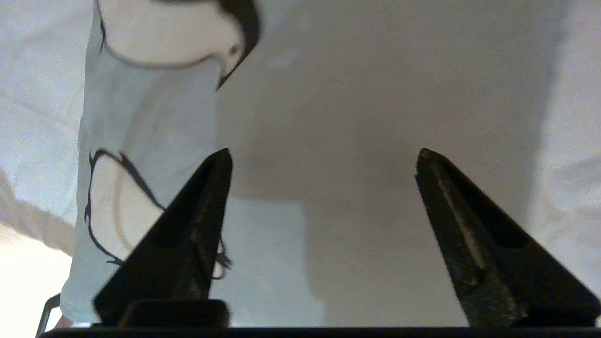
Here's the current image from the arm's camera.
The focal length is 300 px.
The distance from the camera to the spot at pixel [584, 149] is 28.2 cm.
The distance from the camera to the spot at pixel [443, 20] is 27.9 cm.
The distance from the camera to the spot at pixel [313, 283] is 30.5 cm.
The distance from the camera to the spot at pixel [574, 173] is 28.4 cm.
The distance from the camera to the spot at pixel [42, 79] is 29.8 cm.
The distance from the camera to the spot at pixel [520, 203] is 28.8 cm.
